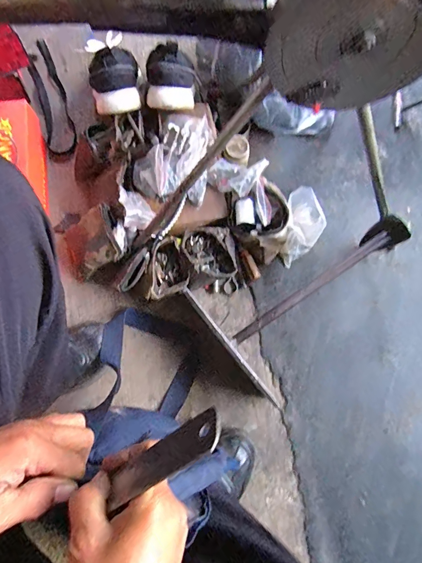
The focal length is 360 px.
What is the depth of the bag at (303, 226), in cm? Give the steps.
Edges: (302, 185), (289, 268)
Actual size ≈ 16.1 cm
Size in pixels = √((302 − 289)² + (268 − 185)²) = 84 px
Depth = focal length × actual size / size in pixels = 360 × 16.1 / 84 = 69.0 cm
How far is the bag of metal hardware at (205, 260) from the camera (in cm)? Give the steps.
Edges: (218, 227), (218, 293)
Actual size ≈ 12.3 cm
Size in pixels = 293 − 227 = 66 px
Depth = focal length × actual size / size in pixels = 360 × 12.3 / 66 = 67.1 cm
